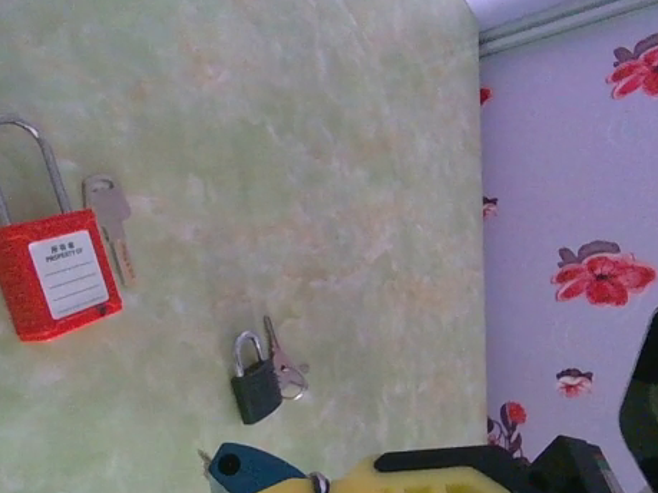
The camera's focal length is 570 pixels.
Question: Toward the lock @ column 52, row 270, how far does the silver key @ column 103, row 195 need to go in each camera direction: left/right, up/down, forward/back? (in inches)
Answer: 0.1 inches left; 1.5 inches down; 1.8 inches back

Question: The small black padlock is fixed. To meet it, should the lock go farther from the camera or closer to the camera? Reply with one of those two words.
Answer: farther

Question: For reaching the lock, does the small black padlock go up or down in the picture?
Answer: up

